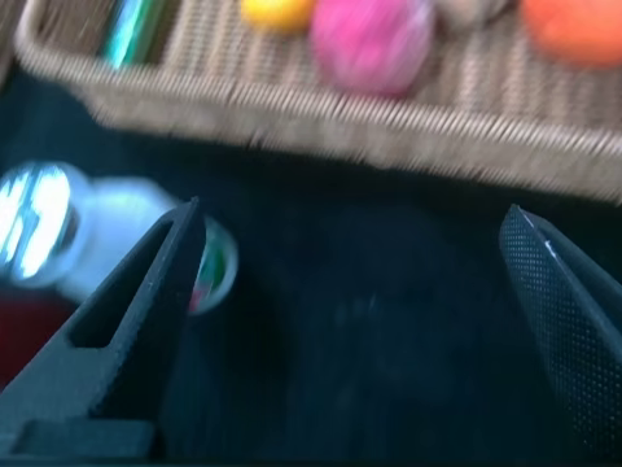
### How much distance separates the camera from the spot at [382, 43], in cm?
21.4

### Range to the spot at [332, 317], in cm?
25.3

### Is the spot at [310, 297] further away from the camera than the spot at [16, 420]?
Yes.

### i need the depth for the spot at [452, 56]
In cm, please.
27.2

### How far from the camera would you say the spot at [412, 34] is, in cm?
21.9

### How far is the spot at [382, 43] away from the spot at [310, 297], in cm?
14.7

